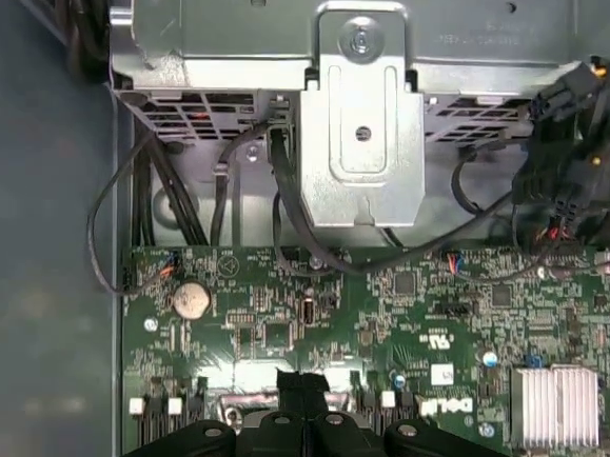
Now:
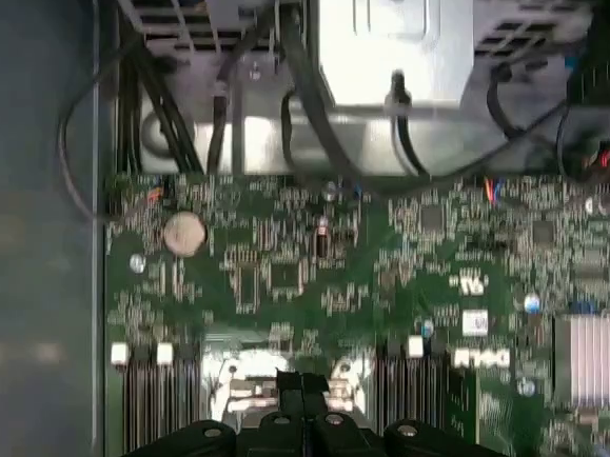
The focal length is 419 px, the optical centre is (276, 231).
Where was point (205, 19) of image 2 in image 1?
[209, 124]
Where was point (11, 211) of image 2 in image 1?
[55, 307]
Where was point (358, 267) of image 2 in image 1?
[341, 327]
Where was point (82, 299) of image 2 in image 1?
[105, 360]
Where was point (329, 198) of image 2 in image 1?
[315, 267]
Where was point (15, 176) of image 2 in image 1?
[57, 277]
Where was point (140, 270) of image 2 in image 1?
[153, 329]
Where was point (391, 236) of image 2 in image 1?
[369, 299]
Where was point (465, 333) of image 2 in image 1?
[433, 383]
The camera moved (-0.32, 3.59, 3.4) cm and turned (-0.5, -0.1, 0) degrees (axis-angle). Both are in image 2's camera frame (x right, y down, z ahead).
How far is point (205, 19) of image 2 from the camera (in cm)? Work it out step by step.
Same point in image 1: (209, 124)
Lens distortion: small
Corrected for the turn = (209, 124) rotated by (0.5, 0.1, 0) degrees = (210, 120)
Shift in y = 120 − 19 = 101 px
Pixels from centre = 120 − 231 = -111 px
Depth = (focal length × move down − pixels from centre × move ahead) / shift = (419 × 3.59 − (-111) × 3.4) / 101 = (1504.21 − (-377.4)) / 101 = 1881.61 / 101 = 18.6 cm
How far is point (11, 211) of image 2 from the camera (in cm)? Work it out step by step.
Same point in image 1: (55, 307)
Lens distortion: small
Corrected for the turn = (55, 307) rotated by (0.5, 0.1, 0) degrees = (56, 303)
Shift in y = 303 − 211 = 92 px
Pixels from centre = 303 − 231 = 72 px
Depth = (focal length × move down − pixels from centre × move ahead) / shift = (419 × 3.59 − 72 × 3.4) / 92 = (1504.21 − 244.8) / 92 = 1259.41 / 92 = 13.7 cm
